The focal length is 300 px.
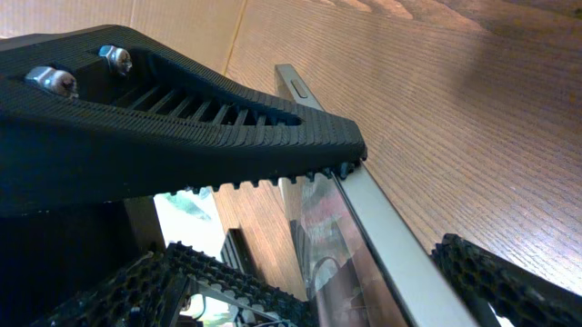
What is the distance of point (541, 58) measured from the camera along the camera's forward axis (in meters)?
0.174

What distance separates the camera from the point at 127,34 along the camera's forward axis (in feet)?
0.257

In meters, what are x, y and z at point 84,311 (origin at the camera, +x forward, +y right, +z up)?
(0.064, -0.045, -0.033)

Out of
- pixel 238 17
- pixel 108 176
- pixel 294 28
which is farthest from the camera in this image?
pixel 238 17

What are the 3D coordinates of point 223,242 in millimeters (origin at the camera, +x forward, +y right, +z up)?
(541, -119, -149)

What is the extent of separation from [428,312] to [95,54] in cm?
8.8

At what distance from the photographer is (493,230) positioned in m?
0.184

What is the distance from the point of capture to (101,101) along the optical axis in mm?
67

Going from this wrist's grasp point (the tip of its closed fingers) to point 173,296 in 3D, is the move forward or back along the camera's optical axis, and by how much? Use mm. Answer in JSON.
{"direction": "forward", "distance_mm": 24}

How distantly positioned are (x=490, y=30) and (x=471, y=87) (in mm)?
40

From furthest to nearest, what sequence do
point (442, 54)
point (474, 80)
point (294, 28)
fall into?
point (294, 28)
point (442, 54)
point (474, 80)

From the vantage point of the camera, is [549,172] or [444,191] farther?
[444,191]

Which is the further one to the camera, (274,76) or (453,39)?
(274,76)

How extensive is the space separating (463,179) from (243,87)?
0.188 meters

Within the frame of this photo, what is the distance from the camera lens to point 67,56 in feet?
0.199

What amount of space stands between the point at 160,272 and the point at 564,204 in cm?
20.0

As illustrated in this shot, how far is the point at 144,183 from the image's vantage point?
0.161 feet

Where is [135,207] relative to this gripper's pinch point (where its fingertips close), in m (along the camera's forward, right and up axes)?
(0.016, -0.057, 0.018)

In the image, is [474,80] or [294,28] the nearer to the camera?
[474,80]

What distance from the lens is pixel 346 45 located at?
0.335 meters

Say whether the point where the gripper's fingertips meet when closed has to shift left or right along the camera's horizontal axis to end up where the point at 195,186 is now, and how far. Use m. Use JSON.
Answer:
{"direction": "left", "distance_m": 0.017}

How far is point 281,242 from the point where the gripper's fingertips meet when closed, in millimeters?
317

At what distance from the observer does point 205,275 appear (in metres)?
0.123

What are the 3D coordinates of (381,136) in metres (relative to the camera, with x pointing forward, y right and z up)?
(0.273, 0.086, 0.023)

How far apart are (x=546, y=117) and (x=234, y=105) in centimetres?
18.8

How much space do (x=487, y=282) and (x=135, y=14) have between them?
2.399 feet

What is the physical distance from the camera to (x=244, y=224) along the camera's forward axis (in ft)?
1.691
